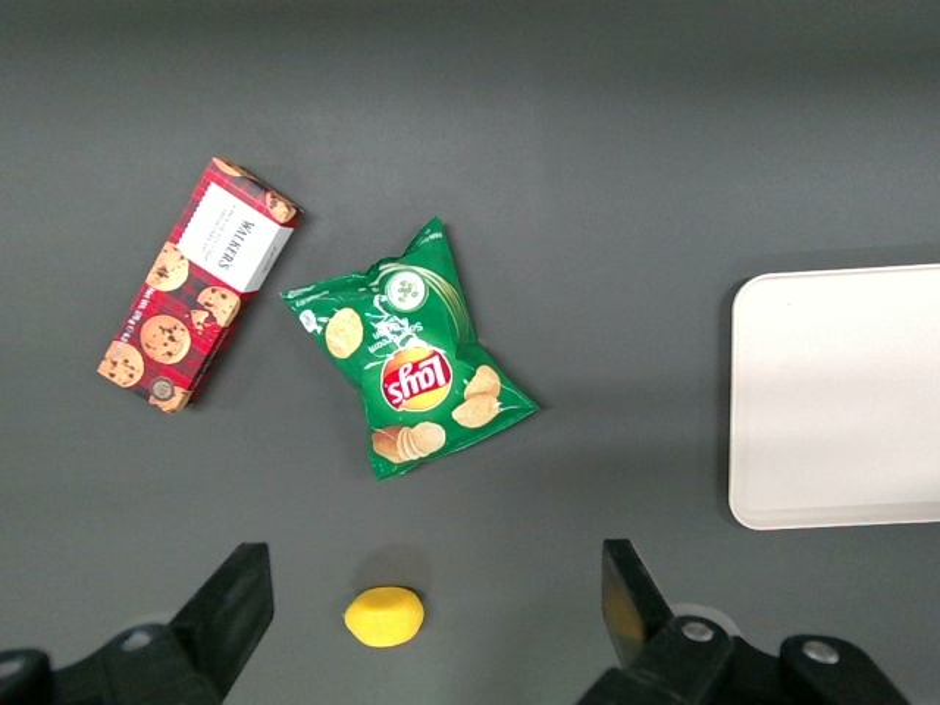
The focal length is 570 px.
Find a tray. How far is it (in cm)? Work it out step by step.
Pixel: (833, 348)
Edges: (834, 270), (834, 525)
Size in the image = 525 - 270 = 255 px
Physical size ≈ 25.7 cm
Depth = focal length × physical size / size in the image = 570 × 25.7 / 255 = 57.4 cm
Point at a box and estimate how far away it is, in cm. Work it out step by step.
Pixel: (237, 223)
Edges: (133, 393), (261, 181)
Size in the image = √((261 - 133)² + (393 - 181)²) = 248 px
Physical size ≈ 22.4 cm
Depth = focal length × physical size / size in the image = 570 × 22.4 / 248 = 51.5 cm
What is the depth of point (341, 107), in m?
0.507
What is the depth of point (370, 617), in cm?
55.7
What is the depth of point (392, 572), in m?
0.590
